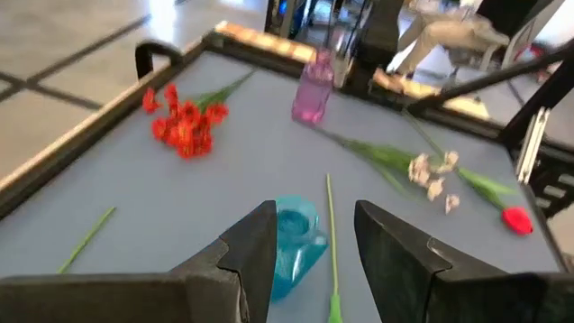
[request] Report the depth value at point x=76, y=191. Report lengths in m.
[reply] ~0.366m.
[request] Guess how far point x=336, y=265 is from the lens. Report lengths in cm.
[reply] ~36.5cm.
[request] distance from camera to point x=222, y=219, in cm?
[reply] ~38.1cm.
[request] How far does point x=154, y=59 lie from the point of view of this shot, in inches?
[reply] ~24.1in.
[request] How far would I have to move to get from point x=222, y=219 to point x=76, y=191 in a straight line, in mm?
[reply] ~185mm.
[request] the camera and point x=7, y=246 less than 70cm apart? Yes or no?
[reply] Yes.
